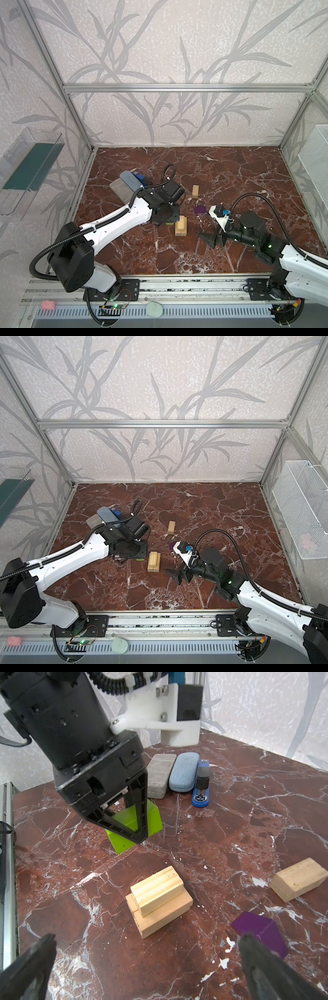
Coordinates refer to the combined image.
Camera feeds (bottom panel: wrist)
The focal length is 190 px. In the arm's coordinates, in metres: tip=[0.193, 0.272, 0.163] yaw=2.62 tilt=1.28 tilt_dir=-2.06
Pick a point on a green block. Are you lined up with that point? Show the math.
Green block: at (131, 820)
Where the gripper would land, going straight down: (158, 997)
Gap right in the picture ≈ -0.014 m
Gap up in the picture ≈ 0.120 m
Picture right, in the arm's axes = (cos(yaw), sin(yaw)) = (cos(2.62), sin(2.62)) = (-0.867, 0.498)
Picture up, in the arm's axes = (-sin(yaw), cos(yaw)) = (-0.498, -0.867)
Move = gap right · picture right + gap up · picture up = -0.014 · (-0.867, 0.498) + 0.120 · (-0.498, -0.867) = (-0.048, -0.111) m
Goal = tip + move = (0.193, 0.272) + (-0.048, -0.111) = (0.145, 0.161) m
Length of the move = √((-0.048)² + (-0.111)²) = 0.121 m
Lined up (within 0.02 m)? 0.121 ≥ 0.02, so no
